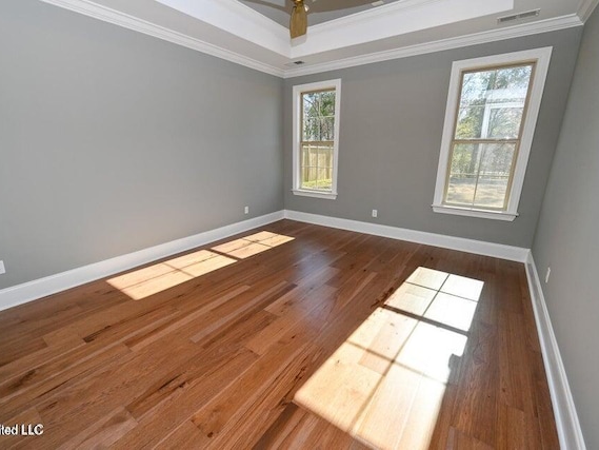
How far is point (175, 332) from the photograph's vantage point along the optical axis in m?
2.05

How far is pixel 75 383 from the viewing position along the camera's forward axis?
1.58m

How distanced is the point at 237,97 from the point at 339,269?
2.86 meters

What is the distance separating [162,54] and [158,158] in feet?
3.77

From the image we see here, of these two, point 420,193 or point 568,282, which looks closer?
point 568,282

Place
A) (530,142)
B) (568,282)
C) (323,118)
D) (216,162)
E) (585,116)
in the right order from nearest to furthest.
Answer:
(568,282), (585,116), (530,142), (216,162), (323,118)

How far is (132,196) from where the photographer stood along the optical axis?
3.03 m

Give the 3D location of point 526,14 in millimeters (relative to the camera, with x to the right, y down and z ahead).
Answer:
(2170, -2018, 2770)

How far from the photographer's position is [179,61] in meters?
3.25

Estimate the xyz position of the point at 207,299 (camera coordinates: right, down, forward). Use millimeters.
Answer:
(-839, 680, 2506)

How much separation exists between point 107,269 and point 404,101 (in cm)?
419

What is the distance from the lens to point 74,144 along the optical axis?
2521mm

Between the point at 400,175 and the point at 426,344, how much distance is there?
262 centimetres

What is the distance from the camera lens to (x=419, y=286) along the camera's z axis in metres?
2.84

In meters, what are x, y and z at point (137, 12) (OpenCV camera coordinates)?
(-1.56, -2.04, 2.61)

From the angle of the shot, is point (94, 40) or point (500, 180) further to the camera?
point (500, 180)

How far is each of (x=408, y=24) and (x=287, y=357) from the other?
359 cm

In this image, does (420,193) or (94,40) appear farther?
(420,193)

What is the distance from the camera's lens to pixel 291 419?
1.41 meters

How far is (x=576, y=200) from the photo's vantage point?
6.58 ft

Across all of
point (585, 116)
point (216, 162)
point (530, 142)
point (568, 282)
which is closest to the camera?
point (568, 282)

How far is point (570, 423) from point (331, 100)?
14.4ft

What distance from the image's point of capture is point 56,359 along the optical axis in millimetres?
1753
